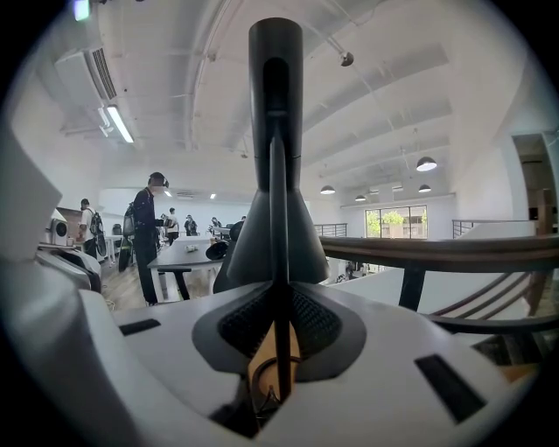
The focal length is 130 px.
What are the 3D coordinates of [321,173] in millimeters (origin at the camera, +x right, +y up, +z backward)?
(1975, 2349, -5827)

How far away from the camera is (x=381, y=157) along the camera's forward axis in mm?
3923

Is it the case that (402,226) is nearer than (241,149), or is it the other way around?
(241,149)

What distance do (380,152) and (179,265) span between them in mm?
6181

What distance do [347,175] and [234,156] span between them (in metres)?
5.184

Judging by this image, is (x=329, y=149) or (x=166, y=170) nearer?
(x=166, y=170)

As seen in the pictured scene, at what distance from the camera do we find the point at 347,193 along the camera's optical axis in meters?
6.709

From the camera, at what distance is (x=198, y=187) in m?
3.834

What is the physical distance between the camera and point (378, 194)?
5.583 metres

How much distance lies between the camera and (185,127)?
2410 mm

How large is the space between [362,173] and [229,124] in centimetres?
591.7

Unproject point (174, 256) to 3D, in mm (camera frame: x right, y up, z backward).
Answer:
(-1181, -377, -1241)

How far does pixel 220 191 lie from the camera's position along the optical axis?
416.6 cm

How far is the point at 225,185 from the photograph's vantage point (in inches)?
166.45

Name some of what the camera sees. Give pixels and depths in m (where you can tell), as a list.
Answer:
- person (143, 235)
- desk (188, 254): 1.402 m

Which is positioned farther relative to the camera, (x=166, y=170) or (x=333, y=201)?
(x=333, y=201)

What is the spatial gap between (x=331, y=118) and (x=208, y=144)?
12.469 feet

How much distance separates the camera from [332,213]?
6.605 meters
